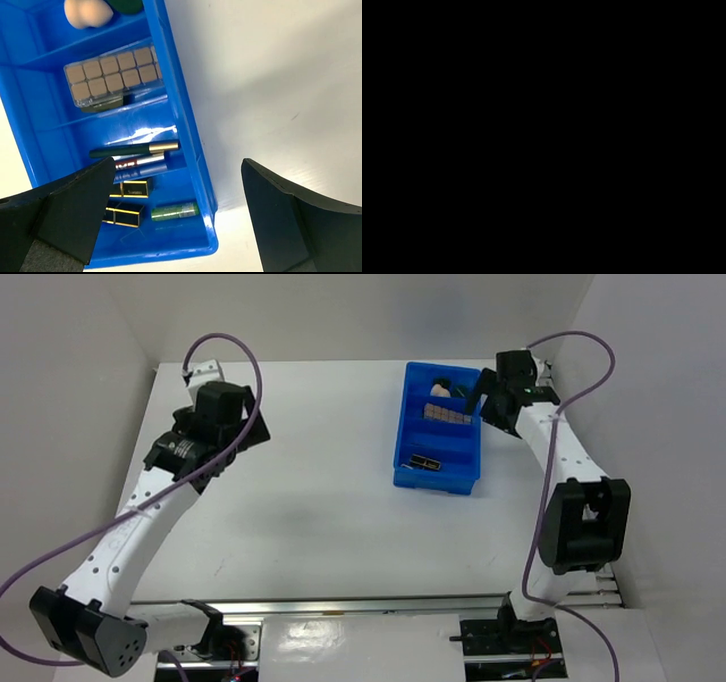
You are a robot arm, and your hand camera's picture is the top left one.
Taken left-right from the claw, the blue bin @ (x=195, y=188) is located 1.5 centimeters right.
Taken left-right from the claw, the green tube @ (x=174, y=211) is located 1.0 centimeters left.
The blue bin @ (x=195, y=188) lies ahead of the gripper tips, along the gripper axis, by 2.2 centimeters.
